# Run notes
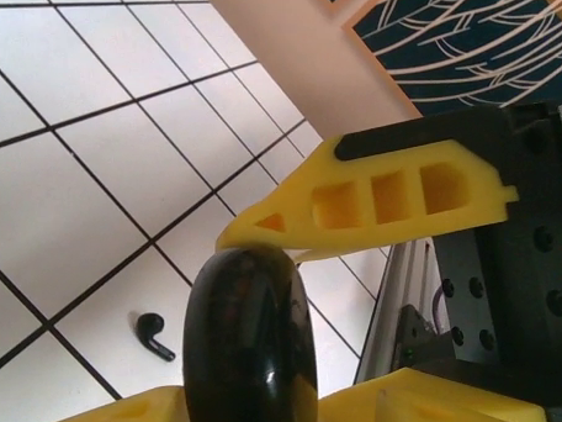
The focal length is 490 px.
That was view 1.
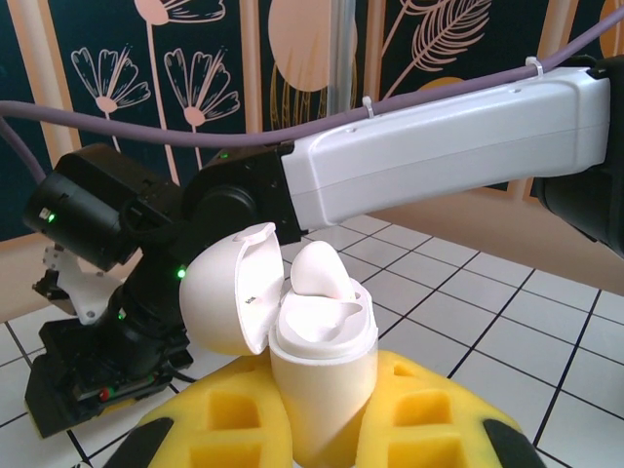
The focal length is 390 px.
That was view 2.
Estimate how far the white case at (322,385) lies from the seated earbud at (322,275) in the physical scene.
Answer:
around 2.4 centimeters
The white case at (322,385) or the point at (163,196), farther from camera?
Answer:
the point at (163,196)
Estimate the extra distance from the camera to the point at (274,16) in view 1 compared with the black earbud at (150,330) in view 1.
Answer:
around 42.0 centimeters
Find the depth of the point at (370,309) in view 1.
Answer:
around 50.4 centimeters
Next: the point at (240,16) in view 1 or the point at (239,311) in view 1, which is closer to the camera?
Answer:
the point at (239,311) in view 1
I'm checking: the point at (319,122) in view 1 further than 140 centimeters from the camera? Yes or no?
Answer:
no
